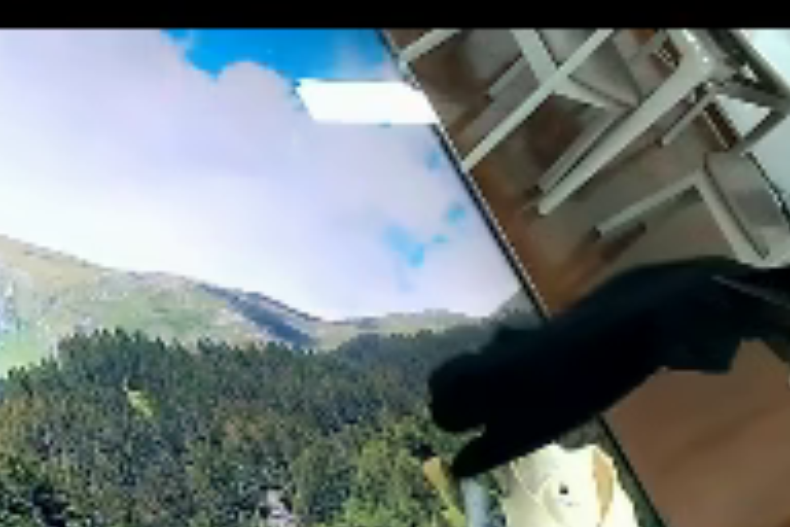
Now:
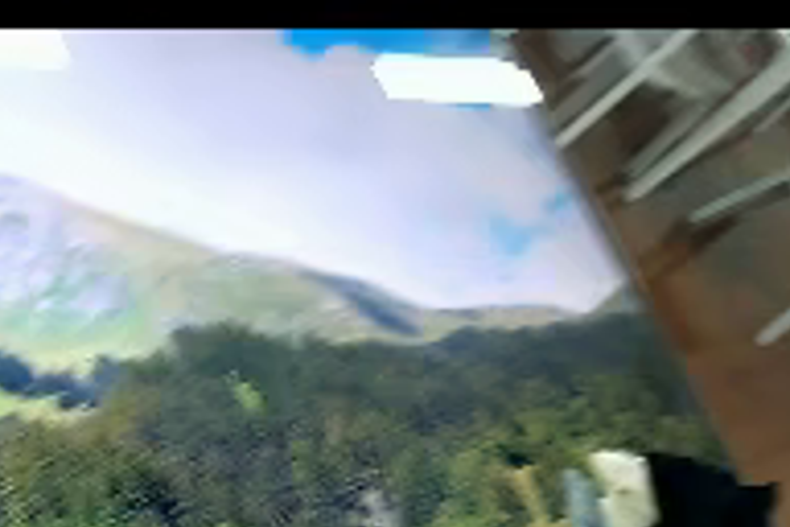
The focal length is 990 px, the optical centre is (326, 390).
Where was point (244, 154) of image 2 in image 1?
[131, 179]
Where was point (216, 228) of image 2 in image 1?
[103, 251]
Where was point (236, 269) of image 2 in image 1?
[126, 291]
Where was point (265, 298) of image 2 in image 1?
[156, 318]
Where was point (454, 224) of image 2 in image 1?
[346, 240]
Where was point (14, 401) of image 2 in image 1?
out of view
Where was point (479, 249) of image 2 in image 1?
[371, 263]
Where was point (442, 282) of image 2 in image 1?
[335, 296]
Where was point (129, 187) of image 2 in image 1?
[13, 214]
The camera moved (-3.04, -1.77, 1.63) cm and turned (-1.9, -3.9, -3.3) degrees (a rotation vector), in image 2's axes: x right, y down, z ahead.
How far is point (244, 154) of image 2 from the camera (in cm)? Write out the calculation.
Match in image 1: (131, 179)
Lens distortion: small
With the camera's turn undone = (131, 179) rotated by (1.9, 3.9, 3.3) degrees = (212, 138)
Parallax in x = 212 - 244 = -32 px
Pixels from centre = 212 - 326 = -114 px
Depth = (focal length * move right - pixels from centre * move ahead) / parallax = (990 * (-3.04) - (-114) * 1.63) / (-32) = (-3009.6 - (-185.82)) / (-32) = -2823.78 / (-32) = 88.2 cm
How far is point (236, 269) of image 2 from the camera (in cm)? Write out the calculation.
Match in image 1: (126, 291)
Lens distortion: small
With the camera's turn undone = (126, 291) rotated by (1.9, 3.9, 3.3) degrees = (201, 250)
Parallax in x = 201 - 236 = -35 px
Pixels from centre = 201 - 326 = -125 px
Depth = (focal length * move right - pixels from centre * move ahead) / parallax = (990 * (-3.04) - (-125) * 1.63) / (-35) = (-3009.6 - (-203.75)) / (-35) = -2805.85 / (-35) = 80.2 cm
